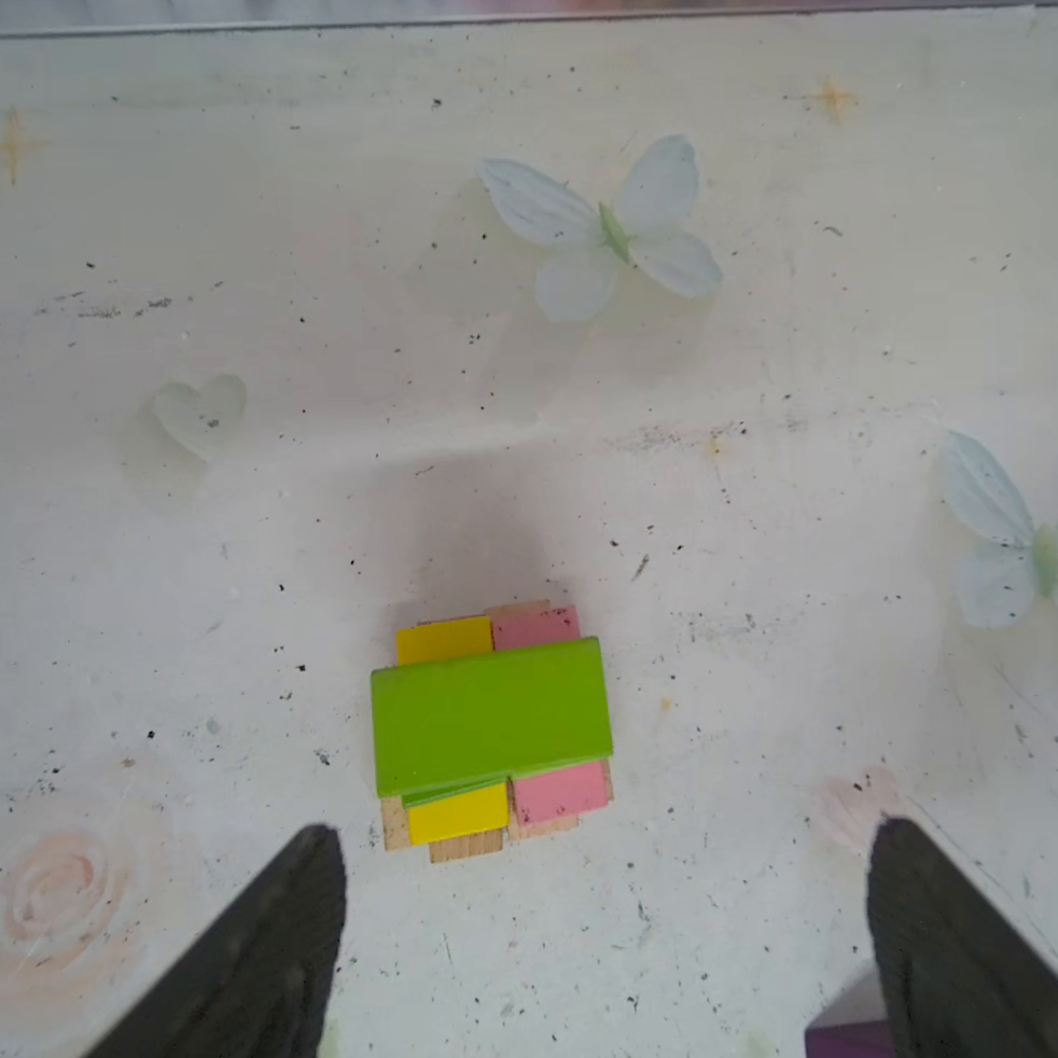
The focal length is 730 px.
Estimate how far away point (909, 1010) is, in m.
0.09
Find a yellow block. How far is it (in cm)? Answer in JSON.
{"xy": [490, 813], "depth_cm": 22.4}
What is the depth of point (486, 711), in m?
0.19
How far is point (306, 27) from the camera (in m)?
0.34
